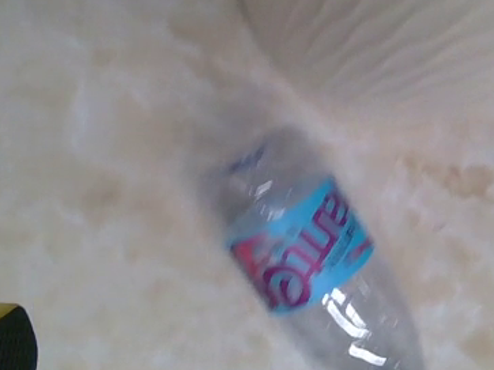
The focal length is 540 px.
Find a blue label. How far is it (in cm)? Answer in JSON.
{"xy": [308, 250], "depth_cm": 26.8}
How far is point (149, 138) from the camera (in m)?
0.322
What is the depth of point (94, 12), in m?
0.324
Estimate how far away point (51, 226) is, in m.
0.295
